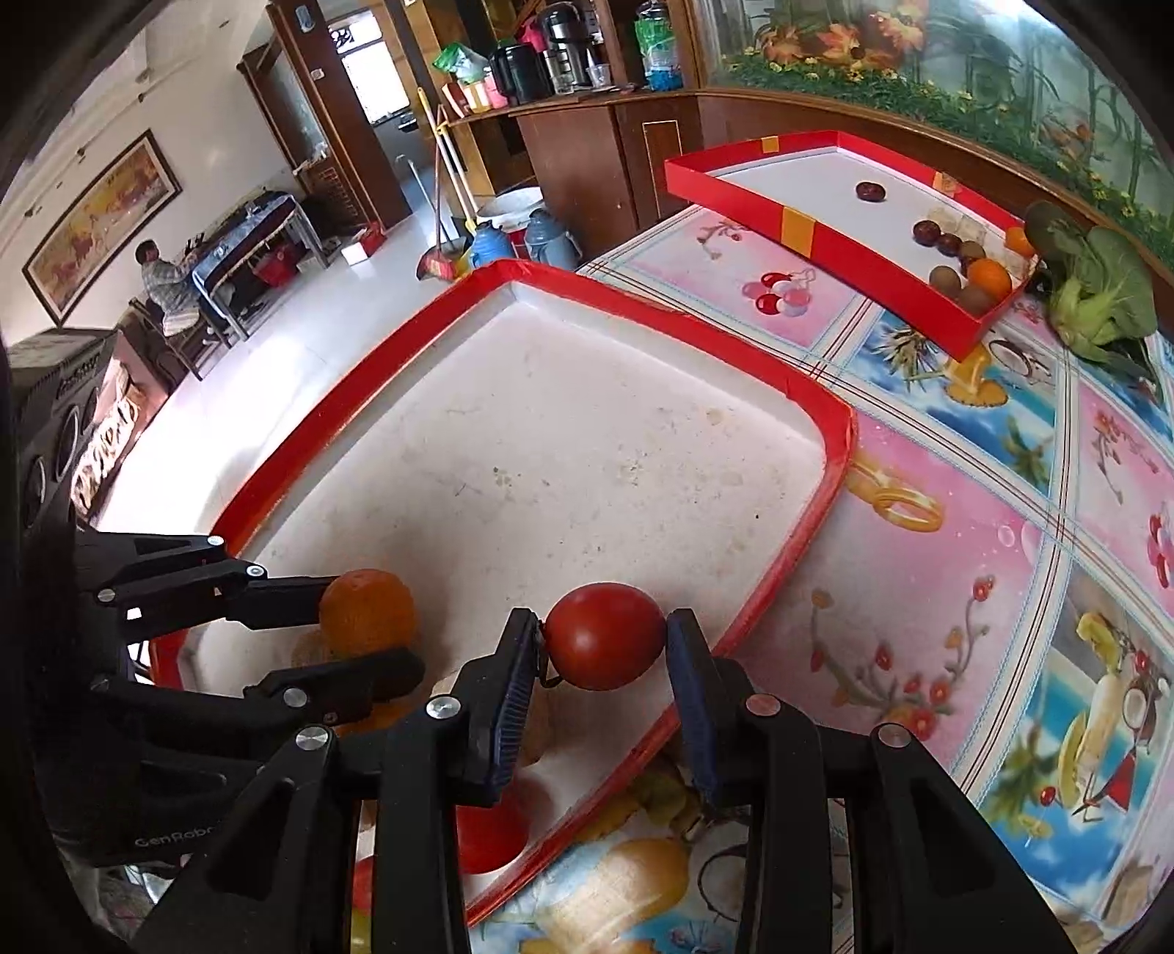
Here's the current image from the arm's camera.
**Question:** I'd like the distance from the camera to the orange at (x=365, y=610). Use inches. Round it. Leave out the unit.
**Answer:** 5

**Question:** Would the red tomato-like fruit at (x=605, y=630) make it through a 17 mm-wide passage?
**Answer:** no

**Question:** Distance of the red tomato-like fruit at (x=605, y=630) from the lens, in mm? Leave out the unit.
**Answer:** 108

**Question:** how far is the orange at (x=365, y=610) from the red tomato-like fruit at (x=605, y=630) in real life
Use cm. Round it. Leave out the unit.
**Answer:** 8

